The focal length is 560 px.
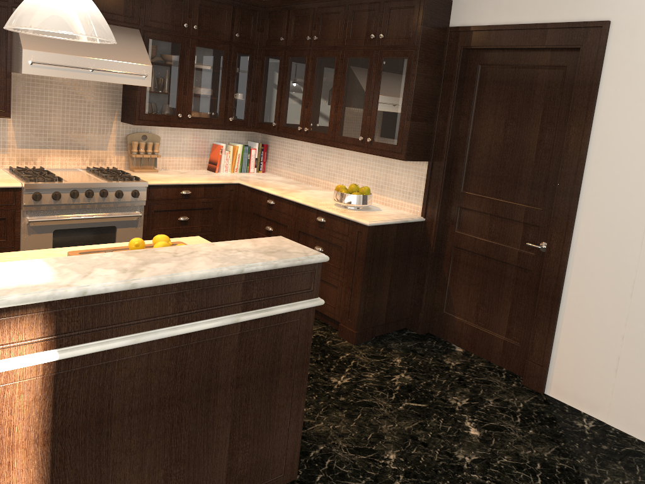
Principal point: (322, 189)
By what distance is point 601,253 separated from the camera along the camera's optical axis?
3299 mm

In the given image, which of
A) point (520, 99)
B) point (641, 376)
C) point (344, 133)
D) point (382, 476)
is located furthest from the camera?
point (344, 133)

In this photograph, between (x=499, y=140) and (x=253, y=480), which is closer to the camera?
(x=253, y=480)

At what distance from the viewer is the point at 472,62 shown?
403 centimetres

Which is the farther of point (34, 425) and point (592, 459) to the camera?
point (592, 459)

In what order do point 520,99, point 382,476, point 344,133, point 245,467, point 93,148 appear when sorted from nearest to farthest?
point 245,467 < point 382,476 < point 520,99 < point 344,133 < point 93,148

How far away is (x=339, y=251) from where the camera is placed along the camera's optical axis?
13.6 feet

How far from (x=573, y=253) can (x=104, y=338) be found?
9.20 feet

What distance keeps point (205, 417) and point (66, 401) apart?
20.6 inches

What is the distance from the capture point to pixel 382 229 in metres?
3.99

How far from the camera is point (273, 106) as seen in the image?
5235mm

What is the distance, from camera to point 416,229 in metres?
4.25

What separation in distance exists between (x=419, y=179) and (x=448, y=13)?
1.24m

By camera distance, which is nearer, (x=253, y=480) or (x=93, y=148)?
(x=253, y=480)

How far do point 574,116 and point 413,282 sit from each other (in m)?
1.73

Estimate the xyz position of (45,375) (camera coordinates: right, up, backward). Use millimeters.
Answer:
(-801, -538, -1604)

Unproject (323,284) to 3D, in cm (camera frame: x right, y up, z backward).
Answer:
(1, -73, -429)

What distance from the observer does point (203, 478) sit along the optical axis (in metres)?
2.06

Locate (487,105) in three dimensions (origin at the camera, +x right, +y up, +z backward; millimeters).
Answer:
(1173, 597, -3959)

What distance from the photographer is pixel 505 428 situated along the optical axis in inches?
123

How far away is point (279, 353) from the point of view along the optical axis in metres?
2.20

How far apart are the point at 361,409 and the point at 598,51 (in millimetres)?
2490

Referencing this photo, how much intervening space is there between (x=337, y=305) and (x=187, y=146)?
2.28 m
